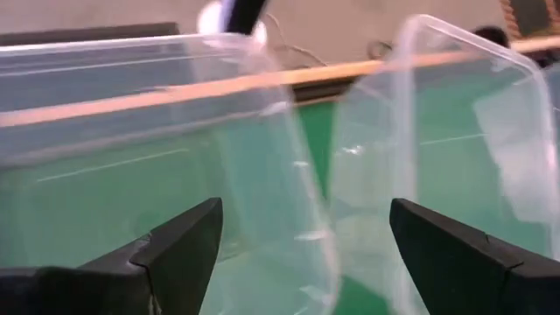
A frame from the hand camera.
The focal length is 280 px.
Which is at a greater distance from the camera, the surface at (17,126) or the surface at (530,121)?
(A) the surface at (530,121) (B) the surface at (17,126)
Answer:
A
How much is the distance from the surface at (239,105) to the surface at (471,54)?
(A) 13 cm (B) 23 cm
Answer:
B
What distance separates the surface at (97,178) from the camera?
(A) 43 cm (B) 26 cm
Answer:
B
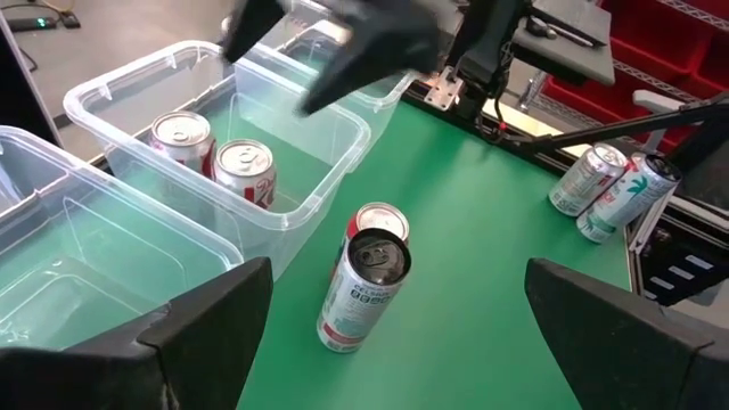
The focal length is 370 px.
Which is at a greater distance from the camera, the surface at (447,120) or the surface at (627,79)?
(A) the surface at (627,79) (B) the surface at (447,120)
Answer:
A
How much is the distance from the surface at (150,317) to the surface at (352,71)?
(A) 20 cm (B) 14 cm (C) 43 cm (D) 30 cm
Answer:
A
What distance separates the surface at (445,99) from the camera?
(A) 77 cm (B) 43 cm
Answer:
A
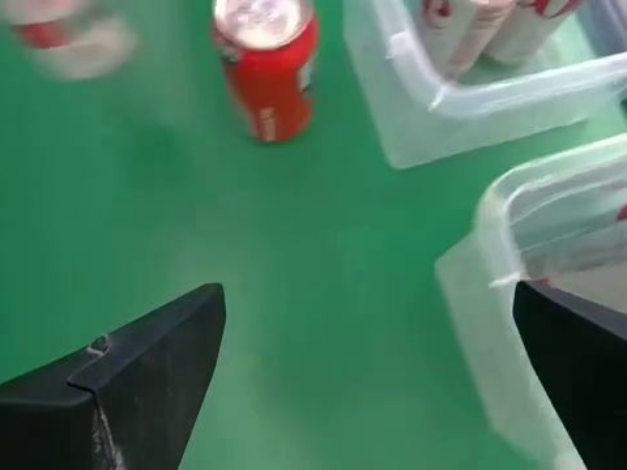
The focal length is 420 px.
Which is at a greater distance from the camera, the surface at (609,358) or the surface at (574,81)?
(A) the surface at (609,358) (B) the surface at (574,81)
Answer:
B
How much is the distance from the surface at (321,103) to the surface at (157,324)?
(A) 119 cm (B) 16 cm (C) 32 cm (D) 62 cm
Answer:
C
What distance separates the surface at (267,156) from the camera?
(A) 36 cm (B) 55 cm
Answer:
A
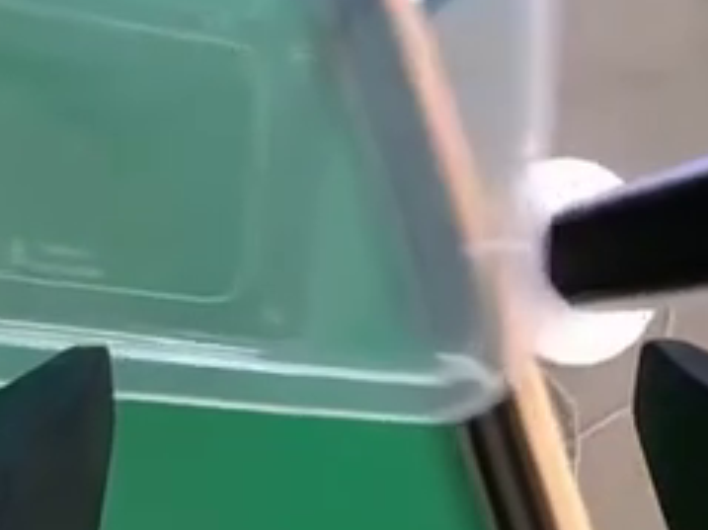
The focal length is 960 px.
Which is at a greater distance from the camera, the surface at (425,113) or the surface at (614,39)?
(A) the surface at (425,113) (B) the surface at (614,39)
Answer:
B
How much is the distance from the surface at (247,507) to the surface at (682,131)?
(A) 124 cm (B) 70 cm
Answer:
A
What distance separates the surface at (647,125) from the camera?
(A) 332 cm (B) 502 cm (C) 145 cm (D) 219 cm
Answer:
C
